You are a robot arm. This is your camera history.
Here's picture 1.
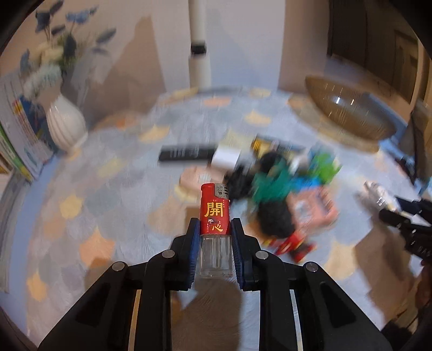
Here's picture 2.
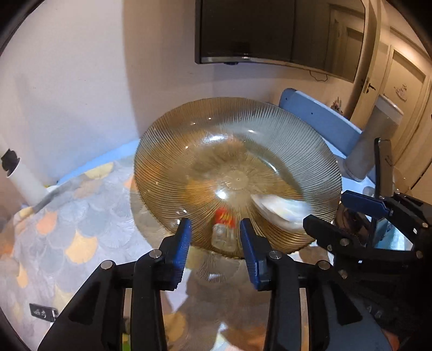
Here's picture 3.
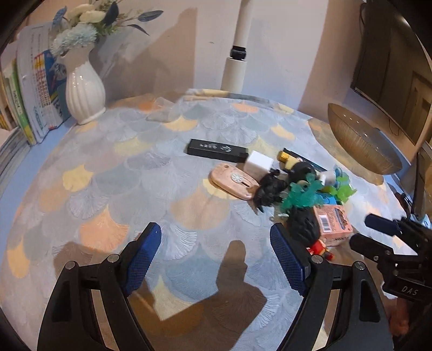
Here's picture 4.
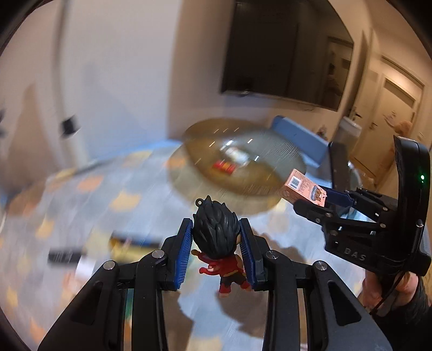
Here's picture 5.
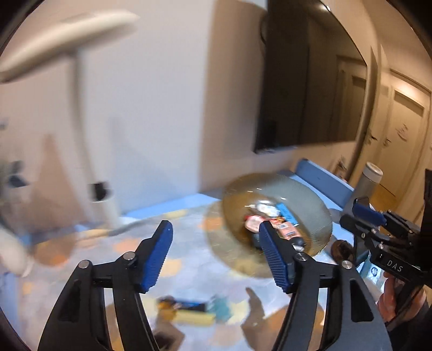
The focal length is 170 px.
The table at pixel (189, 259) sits 29.1 cm from the camera.
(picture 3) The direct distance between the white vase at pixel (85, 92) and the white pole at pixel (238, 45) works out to 31.4 cm.
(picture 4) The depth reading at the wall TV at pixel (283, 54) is 34.3 cm.
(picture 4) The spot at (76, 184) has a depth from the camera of 24.4 cm.
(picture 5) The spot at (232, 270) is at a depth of 27.8 cm.
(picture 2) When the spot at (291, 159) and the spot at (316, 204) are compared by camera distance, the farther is the spot at (291, 159).
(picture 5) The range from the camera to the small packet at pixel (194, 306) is 20.3 cm.
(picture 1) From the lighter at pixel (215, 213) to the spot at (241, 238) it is 2.8 cm.
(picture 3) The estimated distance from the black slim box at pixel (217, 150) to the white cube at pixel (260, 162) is 5.8 cm.
